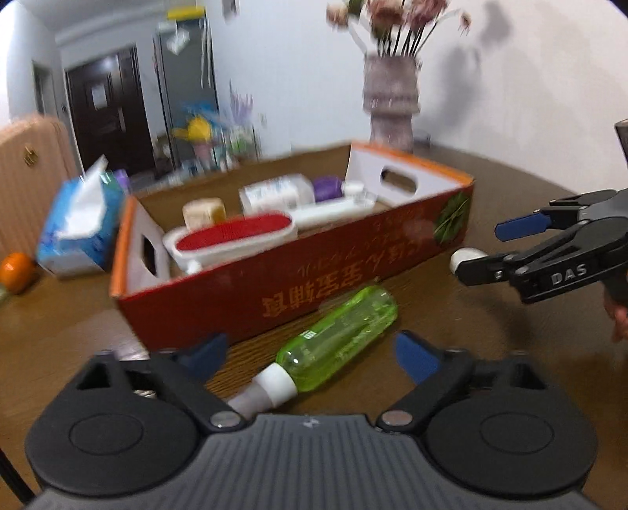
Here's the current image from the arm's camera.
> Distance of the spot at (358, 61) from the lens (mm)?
~894 mm
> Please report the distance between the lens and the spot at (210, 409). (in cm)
~6.3 cm
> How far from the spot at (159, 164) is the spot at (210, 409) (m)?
~4.389 m
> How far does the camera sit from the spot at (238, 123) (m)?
~2.182 m
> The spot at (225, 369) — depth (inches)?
~7.3 in
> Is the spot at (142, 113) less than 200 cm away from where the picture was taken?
nope
